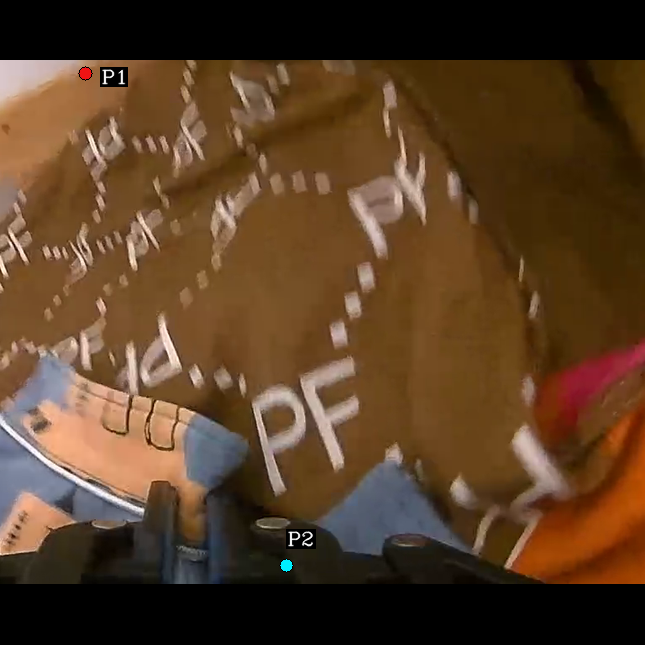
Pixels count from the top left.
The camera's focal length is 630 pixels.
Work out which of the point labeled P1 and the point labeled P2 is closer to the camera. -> the point labeled P2
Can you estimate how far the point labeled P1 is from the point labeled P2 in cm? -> 42.3 centimeters
